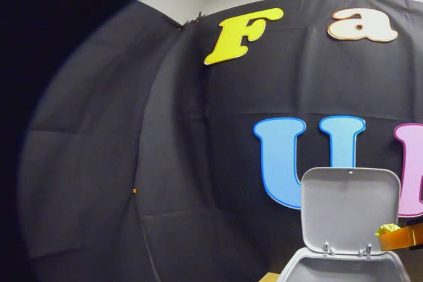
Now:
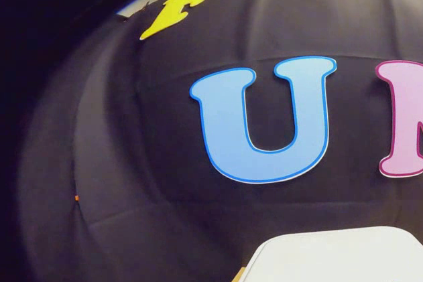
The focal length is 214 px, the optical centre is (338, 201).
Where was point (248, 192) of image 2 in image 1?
[288, 213]
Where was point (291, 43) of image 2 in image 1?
[333, 101]
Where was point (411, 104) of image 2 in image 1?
[419, 161]
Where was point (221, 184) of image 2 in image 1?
[267, 204]
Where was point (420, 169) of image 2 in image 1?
[420, 212]
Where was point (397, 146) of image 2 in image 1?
[403, 193]
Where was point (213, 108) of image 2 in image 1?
[271, 148]
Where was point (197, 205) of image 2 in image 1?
[244, 217]
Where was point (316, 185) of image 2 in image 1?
hidden
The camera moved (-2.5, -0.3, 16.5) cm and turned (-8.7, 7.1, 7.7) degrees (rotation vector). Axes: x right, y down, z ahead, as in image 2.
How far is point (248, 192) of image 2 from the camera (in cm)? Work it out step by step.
Same point in image 1: (288, 213)
Lens distortion: too large to triangulate
Depth ~ 48.1 cm
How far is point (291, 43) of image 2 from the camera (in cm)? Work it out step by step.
Same point in image 1: (333, 101)
Lens distortion: too large to triangulate
Depth ~ 33.6 cm
